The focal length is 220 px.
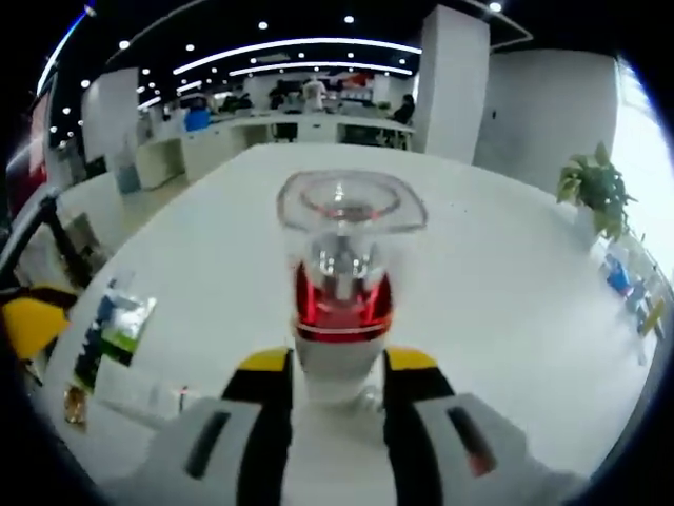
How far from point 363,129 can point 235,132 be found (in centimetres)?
175.0

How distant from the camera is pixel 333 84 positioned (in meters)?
4.138

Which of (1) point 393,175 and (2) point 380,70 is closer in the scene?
(1) point 393,175

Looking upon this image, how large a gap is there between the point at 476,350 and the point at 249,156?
855 millimetres

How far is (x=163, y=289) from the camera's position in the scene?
0.735 feet

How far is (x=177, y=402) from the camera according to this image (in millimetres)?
123

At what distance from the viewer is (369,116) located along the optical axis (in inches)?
120.05

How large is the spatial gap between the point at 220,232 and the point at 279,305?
18.9 centimetres

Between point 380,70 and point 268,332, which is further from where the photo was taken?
point 380,70

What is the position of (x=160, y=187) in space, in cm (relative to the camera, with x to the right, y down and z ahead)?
(-275.4, -100.8, 250.6)

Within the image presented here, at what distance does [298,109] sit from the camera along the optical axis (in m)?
3.112

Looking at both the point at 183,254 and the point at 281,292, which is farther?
the point at 183,254

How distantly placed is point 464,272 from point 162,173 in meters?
3.892

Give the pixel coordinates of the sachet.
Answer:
(115, 327)

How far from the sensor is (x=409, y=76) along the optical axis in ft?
13.657

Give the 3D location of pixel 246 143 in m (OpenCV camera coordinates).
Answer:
(-1.191, -1.421, 2.482)

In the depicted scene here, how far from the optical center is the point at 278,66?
3.892m

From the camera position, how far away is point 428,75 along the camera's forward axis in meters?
1.810

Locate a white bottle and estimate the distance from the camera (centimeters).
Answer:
(339, 315), 7.1 centimeters
